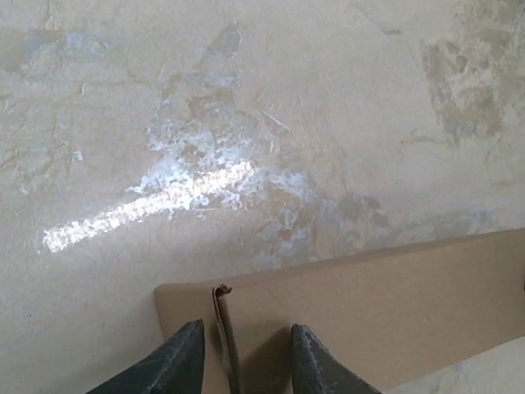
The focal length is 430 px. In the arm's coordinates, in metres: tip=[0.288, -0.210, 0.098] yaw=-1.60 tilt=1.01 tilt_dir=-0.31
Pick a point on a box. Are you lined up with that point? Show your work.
Box: pixel (400, 313)
Spot straight below the gripper: (246, 333)
Gap right in the picture ~ 0.065 m
Gap up in the picture ~ 0.007 m
Picture right, in the arm's axes = (cos(yaw), sin(yaw)) = (cos(-1.60), sin(-1.60)) = (-0.029, -1.000)
Picture up, in the arm's axes = (-sin(yaw), cos(yaw)) = (1.000, -0.029)
Move = gap right * picture right + gap up * picture up = 0.065 * (-0.029, -1.000) + 0.007 * (1.000, -0.029) = (0.005, -0.065) m
New position = tip + move = (0.288, -0.210) + (0.005, -0.065) = (0.293, -0.275) m
Distance to move = sqrt(0.005**2 + (-0.065)**2) = 0.065 m
Lined up (within 0.02 m)? 0.065 >= 0.02, so no
